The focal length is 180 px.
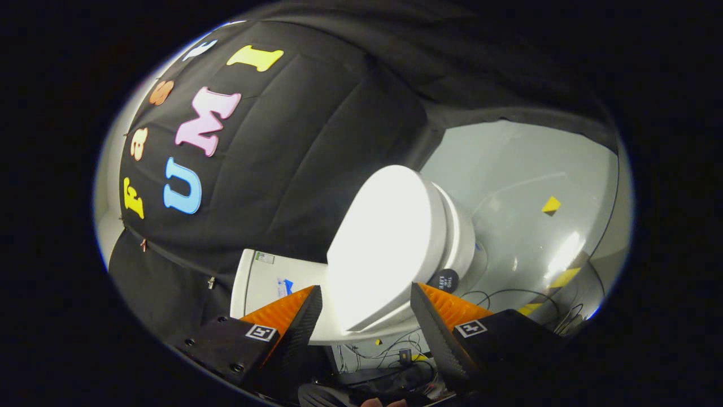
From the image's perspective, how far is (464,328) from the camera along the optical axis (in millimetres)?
67

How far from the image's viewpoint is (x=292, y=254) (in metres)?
1.05

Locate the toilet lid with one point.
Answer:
(384, 243)

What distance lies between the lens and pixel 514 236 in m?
0.46

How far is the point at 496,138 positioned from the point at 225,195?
51.64 inches

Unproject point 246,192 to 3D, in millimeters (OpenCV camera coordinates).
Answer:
(-583, -103, 764)

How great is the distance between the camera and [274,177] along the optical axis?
77.6 cm

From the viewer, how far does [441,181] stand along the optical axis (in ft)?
2.75

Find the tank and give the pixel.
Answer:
[265, 280]

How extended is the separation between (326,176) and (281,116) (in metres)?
0.39

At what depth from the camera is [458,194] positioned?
28.66 inches

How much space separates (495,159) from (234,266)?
163.3 centimetres

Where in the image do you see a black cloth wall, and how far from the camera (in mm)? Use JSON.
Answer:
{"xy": [316, 141], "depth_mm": 753}

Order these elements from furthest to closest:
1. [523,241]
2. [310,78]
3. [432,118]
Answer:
[432,118], [310,78], [523,241]

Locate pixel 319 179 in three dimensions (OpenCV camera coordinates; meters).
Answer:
(-0.222, -0.173, 0.857)

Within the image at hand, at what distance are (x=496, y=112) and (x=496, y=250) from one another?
742 millimetres

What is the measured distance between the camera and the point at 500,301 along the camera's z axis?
39.9 cm

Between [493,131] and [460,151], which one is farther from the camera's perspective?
[460,151]

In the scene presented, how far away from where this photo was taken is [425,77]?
0.61 metres

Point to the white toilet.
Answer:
(457, 237)

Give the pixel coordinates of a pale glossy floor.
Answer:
(525, 186)

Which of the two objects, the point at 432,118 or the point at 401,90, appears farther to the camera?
the point at 432,118
